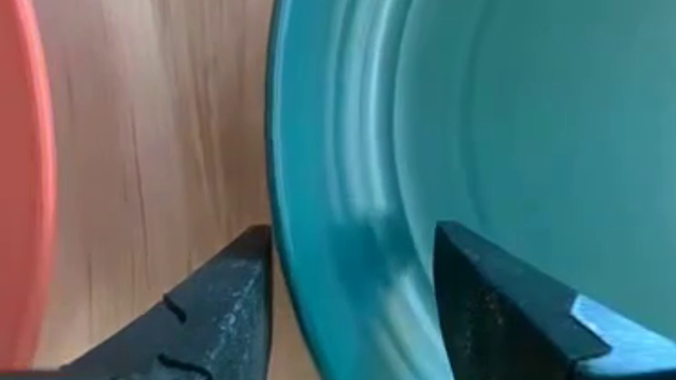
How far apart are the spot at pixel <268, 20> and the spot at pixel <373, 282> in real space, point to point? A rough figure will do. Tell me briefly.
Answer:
That's roughly 0.06 m.
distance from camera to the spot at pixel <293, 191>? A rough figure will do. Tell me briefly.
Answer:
Looks like 0.10 m.
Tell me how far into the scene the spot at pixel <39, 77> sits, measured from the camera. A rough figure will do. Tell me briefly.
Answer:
Around 0.08 m.
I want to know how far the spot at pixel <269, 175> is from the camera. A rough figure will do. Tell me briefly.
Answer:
Around 0.10 m.
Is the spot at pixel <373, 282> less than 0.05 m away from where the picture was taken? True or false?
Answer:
False
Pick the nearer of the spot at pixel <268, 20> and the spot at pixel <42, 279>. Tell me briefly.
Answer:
Going with the spot at pixel <42, 279>.
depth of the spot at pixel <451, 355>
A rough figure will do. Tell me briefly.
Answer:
Roughly 0.10 m from the viewpoint.
